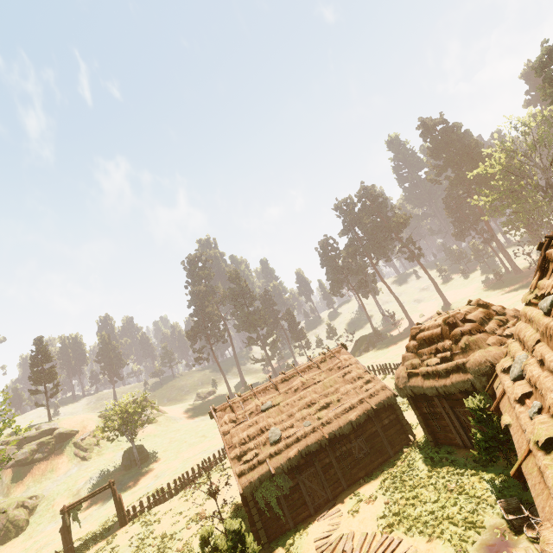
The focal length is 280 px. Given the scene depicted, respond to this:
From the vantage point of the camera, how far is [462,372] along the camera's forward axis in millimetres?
13547

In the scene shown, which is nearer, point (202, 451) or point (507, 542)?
point (507, 542)

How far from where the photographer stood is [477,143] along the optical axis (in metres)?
58.6

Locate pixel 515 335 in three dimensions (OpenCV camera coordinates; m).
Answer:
(9.43, 2.34, 10.91)

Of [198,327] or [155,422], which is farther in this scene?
[198,327]

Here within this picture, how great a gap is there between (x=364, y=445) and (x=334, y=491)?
346 centimetres

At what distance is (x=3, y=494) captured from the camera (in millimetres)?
39281

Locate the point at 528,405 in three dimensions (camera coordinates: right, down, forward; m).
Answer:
(7.02, 3.60, 7.71)

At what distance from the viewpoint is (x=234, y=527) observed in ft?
38.6

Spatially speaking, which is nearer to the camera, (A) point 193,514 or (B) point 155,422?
(A) point 193,514

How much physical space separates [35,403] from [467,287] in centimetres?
9905

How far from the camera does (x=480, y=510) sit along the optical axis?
1061cm

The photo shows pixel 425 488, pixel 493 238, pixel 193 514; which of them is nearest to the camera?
pixel 425 488

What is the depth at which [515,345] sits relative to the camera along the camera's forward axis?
35.1ft

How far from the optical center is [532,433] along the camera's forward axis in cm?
637

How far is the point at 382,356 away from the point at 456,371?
37137 millimetres

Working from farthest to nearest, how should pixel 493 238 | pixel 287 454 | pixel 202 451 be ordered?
1. pixel 493 238
2. pixel 202 451
3. pixel 287 454

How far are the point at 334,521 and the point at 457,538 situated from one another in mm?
7464

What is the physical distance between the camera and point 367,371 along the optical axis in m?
22.7

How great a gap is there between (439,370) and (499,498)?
5353mm

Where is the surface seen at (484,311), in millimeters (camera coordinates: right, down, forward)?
(11579, 1950, 15406)

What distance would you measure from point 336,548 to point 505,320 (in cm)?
1425

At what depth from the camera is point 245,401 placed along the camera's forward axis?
21625mm
